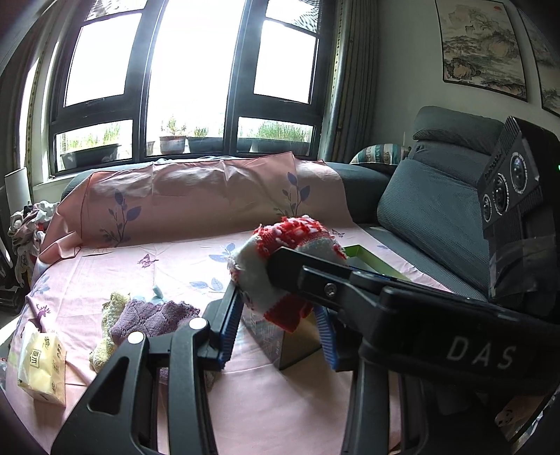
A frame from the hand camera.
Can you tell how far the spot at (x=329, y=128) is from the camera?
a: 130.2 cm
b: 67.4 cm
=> a
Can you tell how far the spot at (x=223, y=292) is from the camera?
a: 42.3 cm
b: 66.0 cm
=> a
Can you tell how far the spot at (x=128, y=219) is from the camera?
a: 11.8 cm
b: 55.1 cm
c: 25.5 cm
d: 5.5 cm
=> b
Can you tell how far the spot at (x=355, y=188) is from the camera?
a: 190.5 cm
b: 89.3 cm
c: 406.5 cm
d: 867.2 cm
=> b
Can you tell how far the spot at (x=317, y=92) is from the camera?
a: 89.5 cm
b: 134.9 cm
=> b
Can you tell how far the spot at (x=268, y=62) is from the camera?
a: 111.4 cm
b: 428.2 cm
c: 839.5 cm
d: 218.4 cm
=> a
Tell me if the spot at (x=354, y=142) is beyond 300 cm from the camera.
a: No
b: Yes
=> a
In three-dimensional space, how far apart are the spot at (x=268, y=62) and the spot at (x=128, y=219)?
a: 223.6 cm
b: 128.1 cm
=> b
